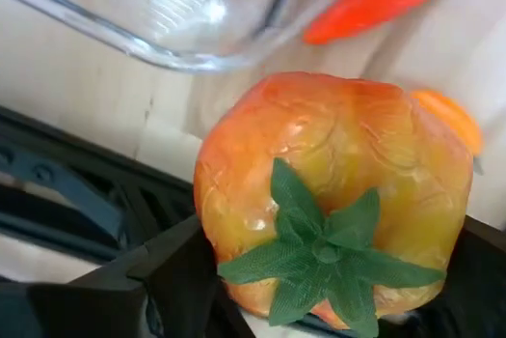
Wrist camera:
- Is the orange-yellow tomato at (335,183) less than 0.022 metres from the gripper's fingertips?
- no
